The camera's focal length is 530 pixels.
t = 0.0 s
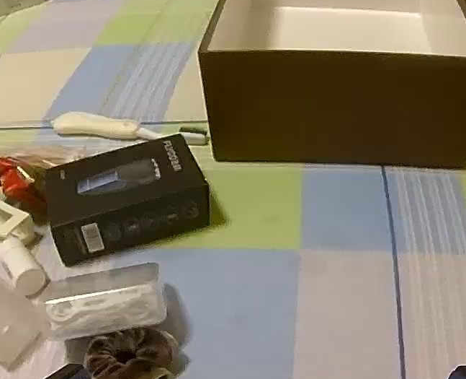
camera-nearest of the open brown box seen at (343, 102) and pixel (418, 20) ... The open brown box seen at (343, 102).
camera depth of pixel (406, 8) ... 72 centimetres.
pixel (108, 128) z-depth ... 55 centimetres.
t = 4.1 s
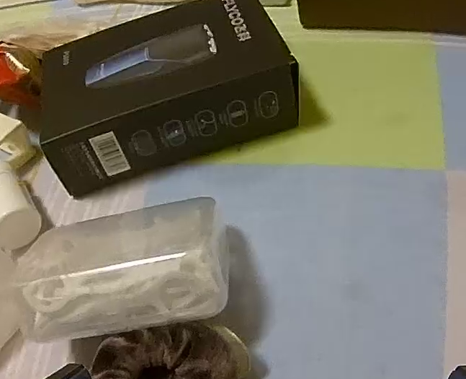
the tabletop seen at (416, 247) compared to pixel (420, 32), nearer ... The tabletop seen at (416, 247).
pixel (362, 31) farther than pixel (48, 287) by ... 11 centimetres.
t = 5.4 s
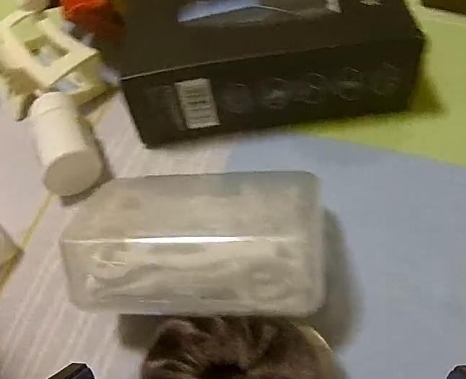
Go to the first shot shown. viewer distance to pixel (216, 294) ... 40 centimetres.
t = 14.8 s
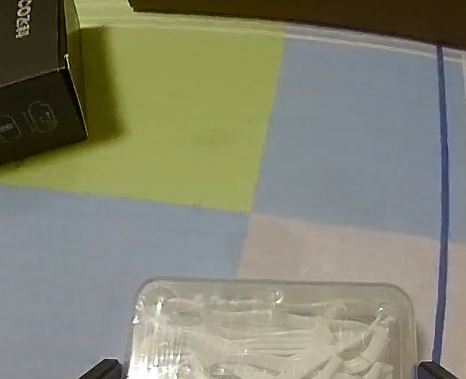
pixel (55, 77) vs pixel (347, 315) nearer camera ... Pixel (347, 315).
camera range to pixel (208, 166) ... 22 centimetres.
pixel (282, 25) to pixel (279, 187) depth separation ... 5 centimetres.
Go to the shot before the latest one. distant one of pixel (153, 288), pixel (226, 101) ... Pixel (226, 101).
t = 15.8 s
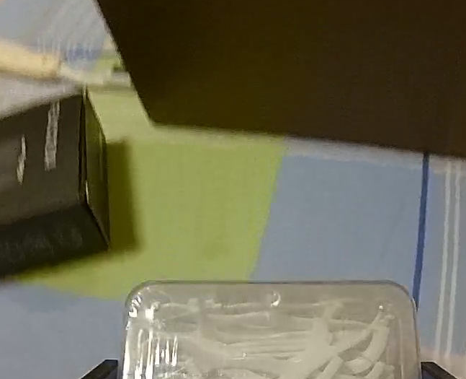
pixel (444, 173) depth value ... 27 centimetres.
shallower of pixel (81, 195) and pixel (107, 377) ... Pixel (107, 377).
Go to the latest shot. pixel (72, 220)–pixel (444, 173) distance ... 19 centimetres.
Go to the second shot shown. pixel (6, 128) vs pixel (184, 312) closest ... Pixel (184, 312).
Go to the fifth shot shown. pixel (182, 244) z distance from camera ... 27 centimetres.
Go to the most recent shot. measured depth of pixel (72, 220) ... 25 centimetres.
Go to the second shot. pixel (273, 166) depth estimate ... 27 centimetres.
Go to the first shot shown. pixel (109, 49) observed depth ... 70 centimetres.
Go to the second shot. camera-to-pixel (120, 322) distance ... 20 centimetres.
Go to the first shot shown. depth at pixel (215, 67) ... 44 centimetres.
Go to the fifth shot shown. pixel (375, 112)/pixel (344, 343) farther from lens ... Pixel (375, 112).
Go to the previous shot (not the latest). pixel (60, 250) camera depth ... 20 centimetres.
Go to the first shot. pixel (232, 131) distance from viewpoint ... 49 centimetres.
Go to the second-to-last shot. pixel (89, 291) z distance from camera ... 19 centimetres.
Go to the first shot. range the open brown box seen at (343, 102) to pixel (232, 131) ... 10 centimetres.
